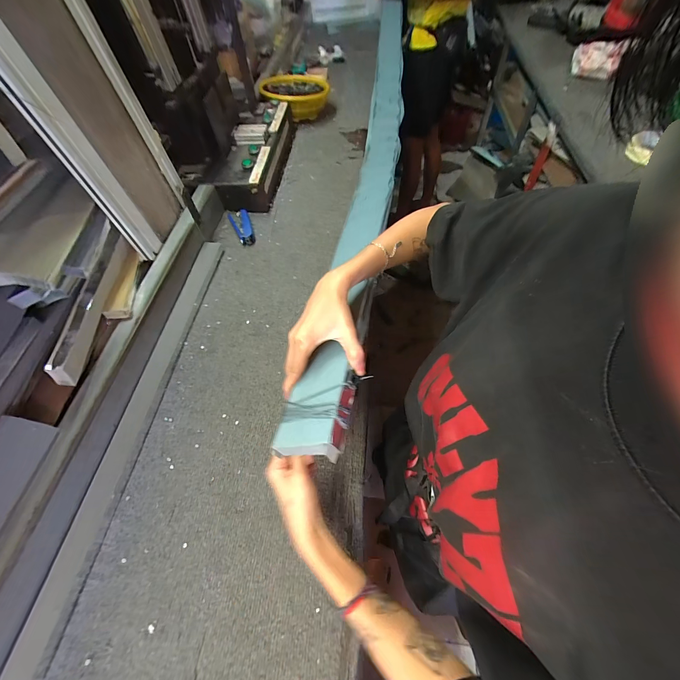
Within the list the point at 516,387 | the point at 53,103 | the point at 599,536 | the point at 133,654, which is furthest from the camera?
the point at 53,103

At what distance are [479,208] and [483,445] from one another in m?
0.253

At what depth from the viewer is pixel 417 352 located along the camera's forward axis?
1500mm

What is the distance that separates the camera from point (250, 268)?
2.213ft

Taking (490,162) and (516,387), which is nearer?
(516,387)

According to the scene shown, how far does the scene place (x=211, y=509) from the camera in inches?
16.84

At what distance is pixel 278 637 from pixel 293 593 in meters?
0.043

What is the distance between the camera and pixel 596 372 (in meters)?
0.170

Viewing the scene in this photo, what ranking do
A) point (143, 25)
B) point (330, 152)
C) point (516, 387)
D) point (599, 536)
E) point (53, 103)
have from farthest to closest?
1. point (330, 152)
2. point (143, 25)
3. point (53, 103)
4. point (516, 387)
5. point (599, 536)

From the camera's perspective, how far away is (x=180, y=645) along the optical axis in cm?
35.4

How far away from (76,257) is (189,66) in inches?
24.65

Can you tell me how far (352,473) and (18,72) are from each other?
0.676 meters

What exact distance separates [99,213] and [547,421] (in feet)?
2.233

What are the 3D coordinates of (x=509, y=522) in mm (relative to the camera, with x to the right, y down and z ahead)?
(108, 115, 188)

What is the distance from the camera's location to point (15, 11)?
1.191 feet

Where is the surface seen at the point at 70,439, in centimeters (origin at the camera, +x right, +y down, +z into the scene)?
(-37.2, 13.7, 41.0)

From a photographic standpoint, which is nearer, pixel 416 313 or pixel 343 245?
pixel 343 245

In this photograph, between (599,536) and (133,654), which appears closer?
(599,536)

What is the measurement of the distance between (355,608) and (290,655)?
125 mm

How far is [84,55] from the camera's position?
1.483 ft

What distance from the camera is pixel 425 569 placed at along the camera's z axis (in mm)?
400

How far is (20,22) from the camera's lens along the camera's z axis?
14.49 inches

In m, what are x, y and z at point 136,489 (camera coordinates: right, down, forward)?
(-0.306, 0.225, 0.446)
